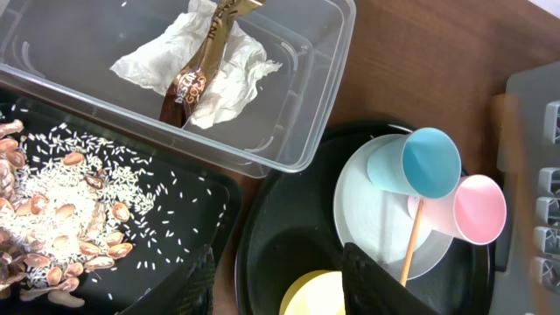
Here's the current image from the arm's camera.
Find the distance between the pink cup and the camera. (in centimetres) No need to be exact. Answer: About 32 cm.
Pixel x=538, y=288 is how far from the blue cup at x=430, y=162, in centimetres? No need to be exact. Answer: It's about 22 cm.
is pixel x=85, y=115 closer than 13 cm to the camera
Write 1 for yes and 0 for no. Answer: 0
